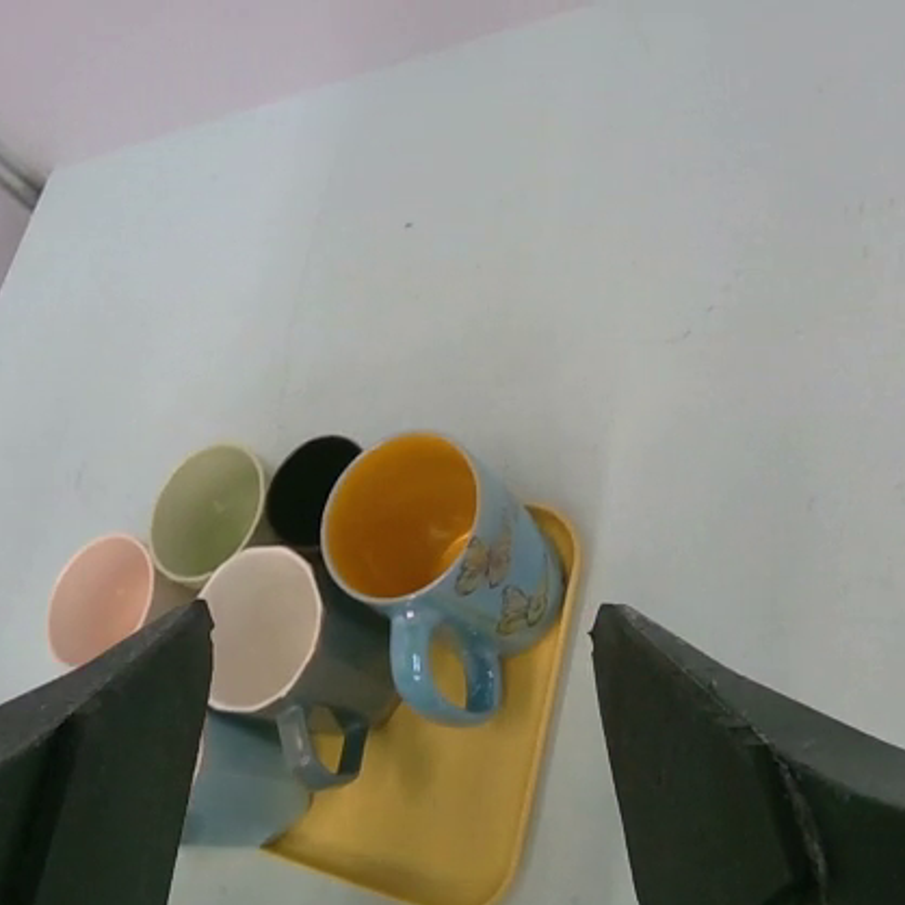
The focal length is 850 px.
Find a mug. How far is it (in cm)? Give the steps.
Location: (429, 540)
Opposite edges: (375, 446), (499, 659)
Size in the image = sqrt((499 - 375)**2 + (659 - 446)**2) = 246 px
True size ~ 12.7 cm
Distance = focal length * true size / size in the image = 850 * 12.7 / 246 = 43.9 cm
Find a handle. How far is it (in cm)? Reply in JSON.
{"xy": [414, 626], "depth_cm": 37.2}
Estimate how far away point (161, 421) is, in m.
0.683
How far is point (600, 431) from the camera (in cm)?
48.3
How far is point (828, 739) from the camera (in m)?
0.086
